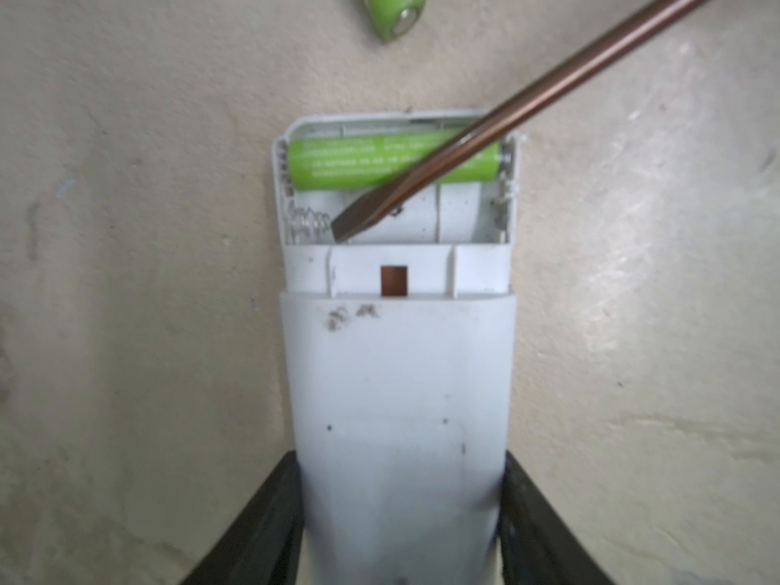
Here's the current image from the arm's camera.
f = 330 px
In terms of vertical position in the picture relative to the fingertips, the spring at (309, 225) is further up.
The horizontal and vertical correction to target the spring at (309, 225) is 0.019 m to the left and 0.065 m up.
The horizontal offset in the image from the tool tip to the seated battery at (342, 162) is 0.010 m to the left.
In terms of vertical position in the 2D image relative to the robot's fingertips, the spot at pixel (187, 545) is further down.
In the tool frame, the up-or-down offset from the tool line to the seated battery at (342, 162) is 0.078 m up.
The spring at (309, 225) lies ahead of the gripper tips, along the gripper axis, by 0.011 m.
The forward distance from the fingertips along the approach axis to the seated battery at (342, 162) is 0.010 m.
